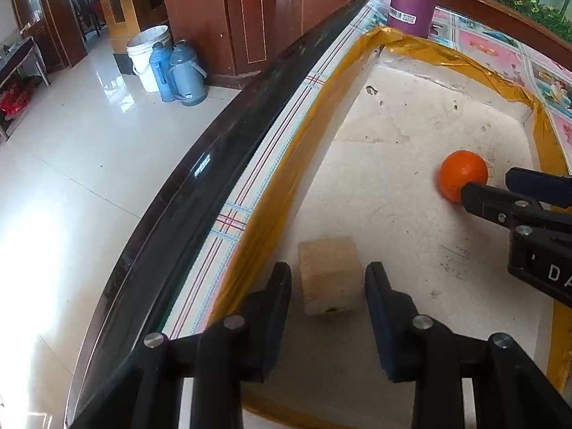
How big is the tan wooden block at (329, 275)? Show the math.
Physical span ≈ 2.7 cm
Edges: (300, 279), (364, 271)
Span in the image = √((364 - 300)² + (279 - 271)²) = 64 px
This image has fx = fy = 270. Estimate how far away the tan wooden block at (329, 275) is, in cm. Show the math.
Distance = focal length × physical span / span in the image = 270 × 2.7 / 64 = 11.4 cm
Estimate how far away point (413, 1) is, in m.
0.273
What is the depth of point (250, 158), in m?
0.184
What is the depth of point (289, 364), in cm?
11.8
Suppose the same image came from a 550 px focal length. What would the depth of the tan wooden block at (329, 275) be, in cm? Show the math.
Distance = focal length × physical span / span in the image = 550 × 2.7 / 64 = 23.2 cm
